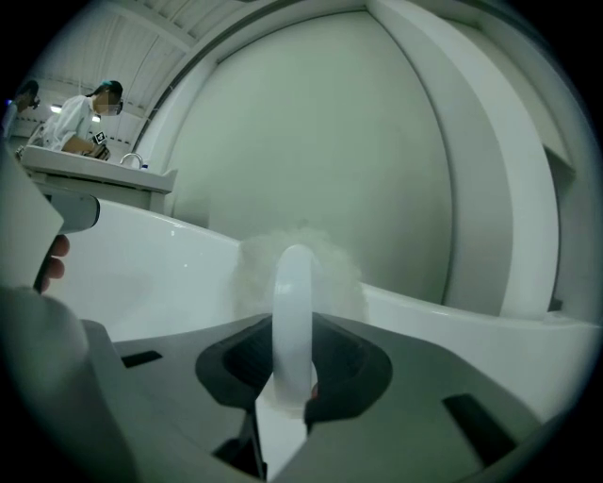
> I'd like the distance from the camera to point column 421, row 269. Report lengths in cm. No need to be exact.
28 cm
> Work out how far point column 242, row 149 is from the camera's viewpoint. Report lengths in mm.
446 mm
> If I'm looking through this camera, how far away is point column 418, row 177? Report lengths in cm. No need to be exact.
28 cm
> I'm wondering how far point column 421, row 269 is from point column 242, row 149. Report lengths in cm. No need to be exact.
67 cm
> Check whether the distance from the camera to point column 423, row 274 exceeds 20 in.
no
